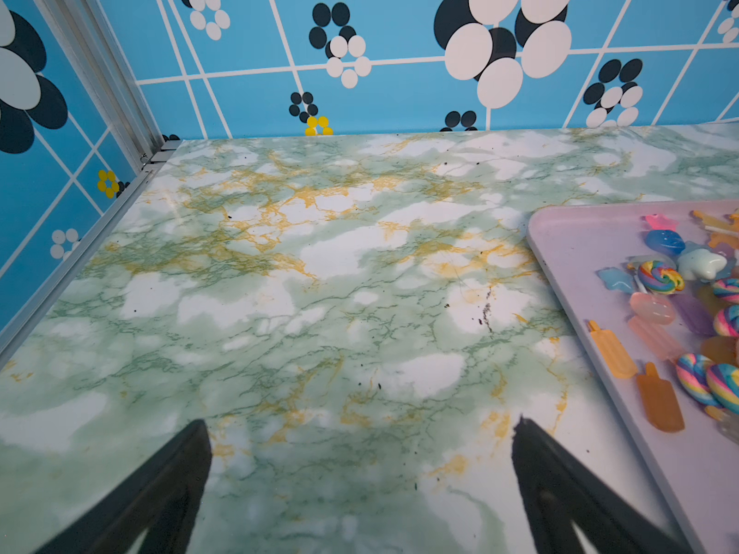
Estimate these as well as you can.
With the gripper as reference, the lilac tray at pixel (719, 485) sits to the right.
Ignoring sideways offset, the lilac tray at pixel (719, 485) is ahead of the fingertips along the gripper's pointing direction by 2.4 cm.
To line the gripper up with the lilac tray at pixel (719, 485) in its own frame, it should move 17.4 cm to the right and 7.0 cm down.
